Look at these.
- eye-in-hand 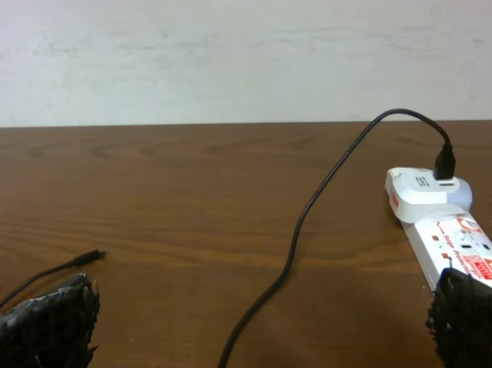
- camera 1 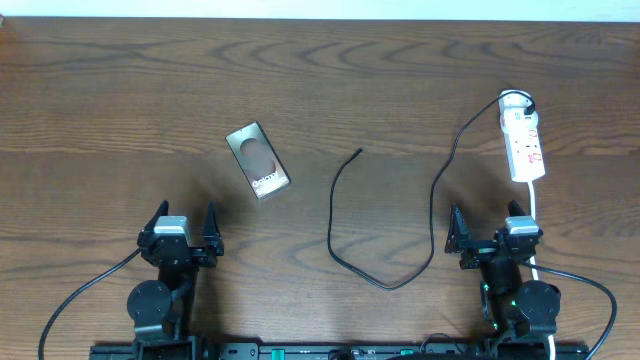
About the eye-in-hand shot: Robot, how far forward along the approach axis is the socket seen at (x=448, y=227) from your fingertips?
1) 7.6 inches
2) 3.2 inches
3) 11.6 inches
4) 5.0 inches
1) 7.6 inches
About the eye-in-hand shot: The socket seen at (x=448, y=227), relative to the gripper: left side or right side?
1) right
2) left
1) right
